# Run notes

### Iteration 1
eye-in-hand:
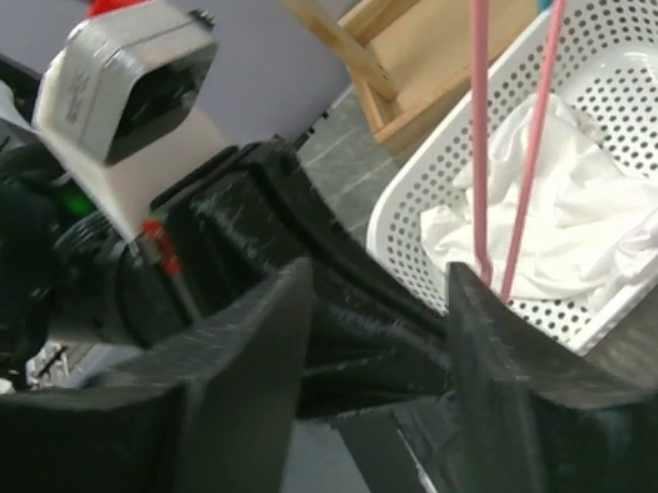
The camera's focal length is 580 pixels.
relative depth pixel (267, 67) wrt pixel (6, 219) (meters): 0.55
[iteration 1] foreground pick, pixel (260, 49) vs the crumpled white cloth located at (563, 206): crumpled white cloth located at (563, 206)
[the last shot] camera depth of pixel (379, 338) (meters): 0.21

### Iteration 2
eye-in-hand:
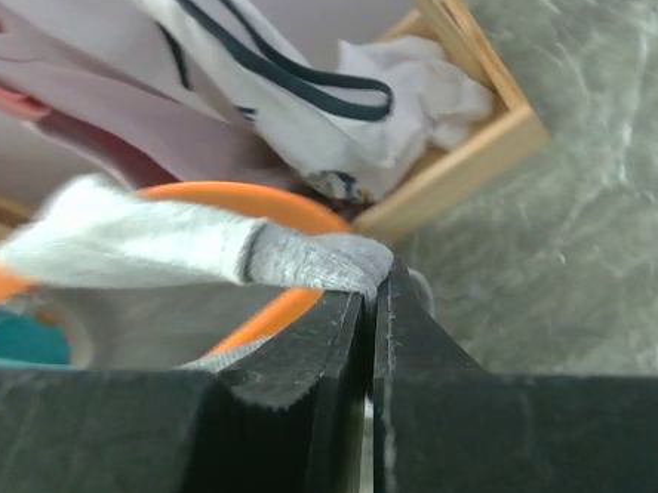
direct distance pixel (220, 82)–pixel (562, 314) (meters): 0.34
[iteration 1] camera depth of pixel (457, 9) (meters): 0.69
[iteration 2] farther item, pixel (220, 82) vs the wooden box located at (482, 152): wooden box located at (482, 152)

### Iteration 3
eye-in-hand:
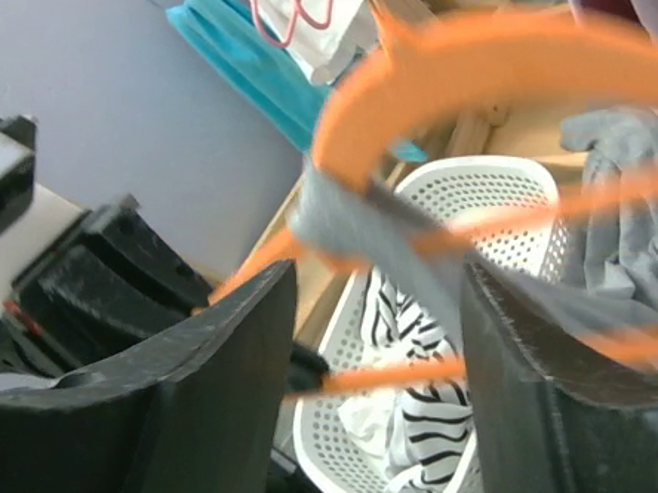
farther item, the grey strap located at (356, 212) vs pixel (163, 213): pixel (163, 213)
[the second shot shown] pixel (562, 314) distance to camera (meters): 0.48
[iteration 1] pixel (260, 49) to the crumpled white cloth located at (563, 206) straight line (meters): 0.47
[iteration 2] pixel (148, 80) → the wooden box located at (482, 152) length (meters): 0.49
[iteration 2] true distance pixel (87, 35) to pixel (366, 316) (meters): 0.75
